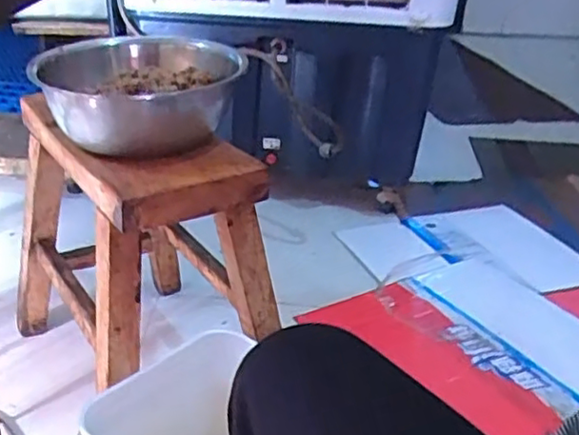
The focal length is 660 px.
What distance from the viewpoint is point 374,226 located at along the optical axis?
1.621 m

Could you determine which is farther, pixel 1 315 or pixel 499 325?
pixel 499 325

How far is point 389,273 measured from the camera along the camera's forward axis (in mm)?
1410

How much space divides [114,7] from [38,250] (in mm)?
673

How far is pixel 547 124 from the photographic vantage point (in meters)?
2.245

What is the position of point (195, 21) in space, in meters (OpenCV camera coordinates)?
(-0.211, -0.431, 1.489)

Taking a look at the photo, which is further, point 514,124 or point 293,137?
point 514,124

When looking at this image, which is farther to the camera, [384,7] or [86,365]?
[384,7]

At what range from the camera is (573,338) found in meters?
1.435

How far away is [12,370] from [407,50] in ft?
3.356

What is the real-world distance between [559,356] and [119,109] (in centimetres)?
110.5

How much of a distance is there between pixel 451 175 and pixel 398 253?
42.2 centimetres

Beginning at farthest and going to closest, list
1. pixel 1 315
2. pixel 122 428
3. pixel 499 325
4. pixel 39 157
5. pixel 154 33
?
1. pixel 154 33
2. pixel 499 325
3. pixel 1 315
4. pixel 39 157
5. pixel 122 428

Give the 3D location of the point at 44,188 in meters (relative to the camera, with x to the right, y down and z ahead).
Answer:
(-0.395, -0.048, 1.028)

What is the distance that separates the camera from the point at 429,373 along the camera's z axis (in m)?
1.159

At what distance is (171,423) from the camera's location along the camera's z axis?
0.825 meters

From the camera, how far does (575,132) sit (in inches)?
88.68

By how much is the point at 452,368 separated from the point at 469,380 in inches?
1.28

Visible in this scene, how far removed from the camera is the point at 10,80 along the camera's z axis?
6.523 ft

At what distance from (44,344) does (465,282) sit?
0.858 metres

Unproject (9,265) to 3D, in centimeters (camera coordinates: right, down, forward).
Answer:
(-64.5, 10.7, 144.1)

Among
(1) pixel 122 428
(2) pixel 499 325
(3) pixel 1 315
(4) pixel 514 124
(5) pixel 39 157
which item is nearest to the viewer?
(1) pixel 122 428

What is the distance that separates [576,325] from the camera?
4.682 ft
